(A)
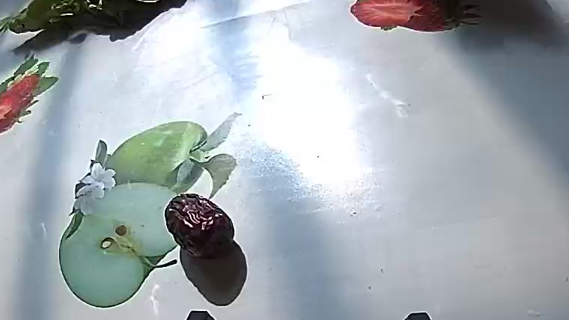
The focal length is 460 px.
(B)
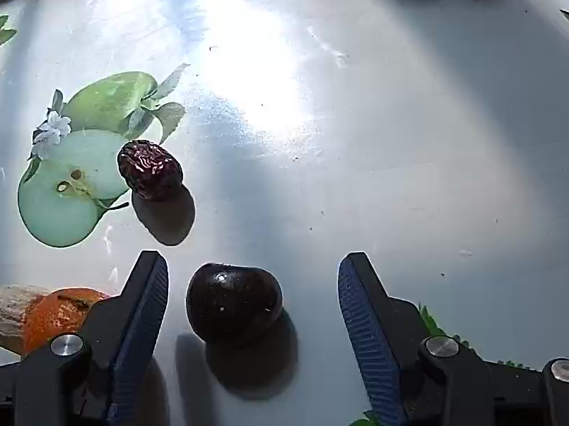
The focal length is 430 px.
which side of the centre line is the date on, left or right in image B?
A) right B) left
B

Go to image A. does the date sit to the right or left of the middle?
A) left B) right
A

